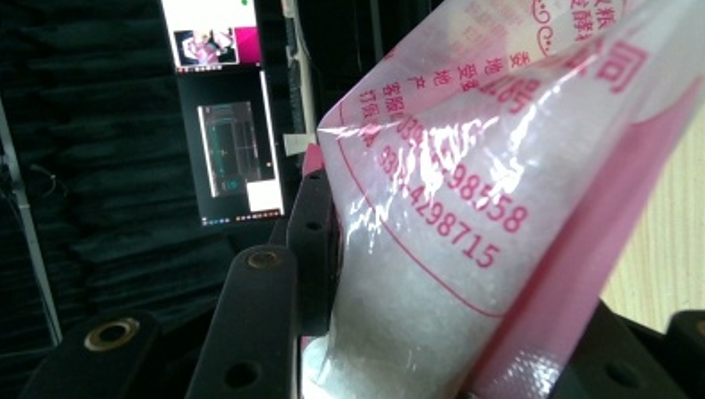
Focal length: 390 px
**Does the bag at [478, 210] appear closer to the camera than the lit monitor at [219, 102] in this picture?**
Yes.

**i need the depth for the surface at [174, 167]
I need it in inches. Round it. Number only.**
99

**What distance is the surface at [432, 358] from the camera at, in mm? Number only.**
66

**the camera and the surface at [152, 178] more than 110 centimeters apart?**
Yes.

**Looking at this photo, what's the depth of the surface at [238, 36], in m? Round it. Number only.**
2.09

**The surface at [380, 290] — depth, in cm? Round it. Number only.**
7

